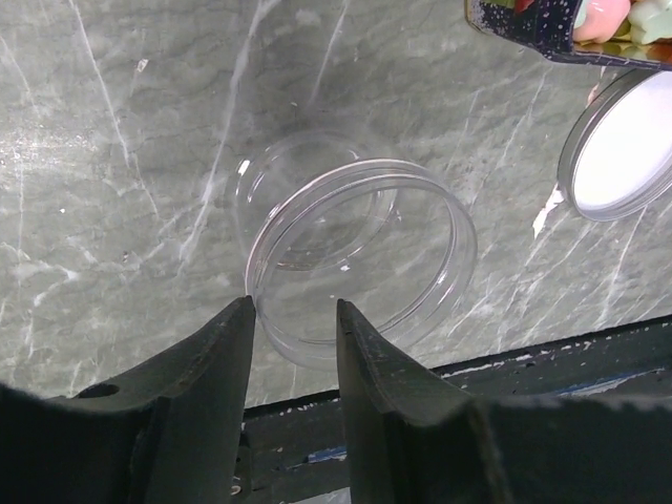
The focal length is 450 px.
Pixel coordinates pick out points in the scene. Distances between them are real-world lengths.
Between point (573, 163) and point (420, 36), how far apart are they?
11.5 cm

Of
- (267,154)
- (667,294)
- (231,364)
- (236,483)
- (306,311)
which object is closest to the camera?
(231,364)

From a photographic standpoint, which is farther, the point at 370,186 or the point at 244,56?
the point at 370,186

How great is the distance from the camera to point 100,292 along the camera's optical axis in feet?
0.64

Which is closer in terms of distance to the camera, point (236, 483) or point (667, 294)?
point (236, 483)

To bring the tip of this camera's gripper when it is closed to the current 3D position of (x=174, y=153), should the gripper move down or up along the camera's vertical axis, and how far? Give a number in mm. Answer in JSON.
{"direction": "up", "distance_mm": 56}

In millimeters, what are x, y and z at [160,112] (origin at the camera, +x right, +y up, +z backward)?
(-64, 50, -160)

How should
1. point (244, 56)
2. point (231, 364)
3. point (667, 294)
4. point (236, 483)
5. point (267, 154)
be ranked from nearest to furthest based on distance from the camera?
point (231, 364) → point (244, 56) → point (267, 154) → point (236, 483) → point (667, 294)

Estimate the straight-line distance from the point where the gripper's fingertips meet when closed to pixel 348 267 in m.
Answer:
0.09

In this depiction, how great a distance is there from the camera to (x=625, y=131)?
238mm

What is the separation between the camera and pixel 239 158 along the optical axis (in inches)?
7.11

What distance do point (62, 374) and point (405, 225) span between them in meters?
0.18

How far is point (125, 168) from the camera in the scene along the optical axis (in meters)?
0.17

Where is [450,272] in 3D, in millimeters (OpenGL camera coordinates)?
(66, -12, -264)

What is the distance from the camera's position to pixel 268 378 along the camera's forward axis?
0.873 ft

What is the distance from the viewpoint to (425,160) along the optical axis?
0.21 metres

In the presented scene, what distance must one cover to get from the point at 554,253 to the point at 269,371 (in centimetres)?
18.9

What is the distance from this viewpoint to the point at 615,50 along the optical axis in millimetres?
192

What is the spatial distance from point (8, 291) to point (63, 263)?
2.6 cm

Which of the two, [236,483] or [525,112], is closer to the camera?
[525,112]

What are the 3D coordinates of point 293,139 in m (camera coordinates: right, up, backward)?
(-0.018, 0.046, -0.184)

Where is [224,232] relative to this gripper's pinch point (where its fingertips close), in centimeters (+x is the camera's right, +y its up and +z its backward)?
(-3.6, 2.7, -5.0)

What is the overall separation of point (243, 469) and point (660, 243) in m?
0.32

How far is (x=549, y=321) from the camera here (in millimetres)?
331

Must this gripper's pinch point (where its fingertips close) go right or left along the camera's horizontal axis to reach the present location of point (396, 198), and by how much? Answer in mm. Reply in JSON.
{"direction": "right", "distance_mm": 43}

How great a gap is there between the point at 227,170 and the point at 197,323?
3.32 inches

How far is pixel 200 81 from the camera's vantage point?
0.16 metres
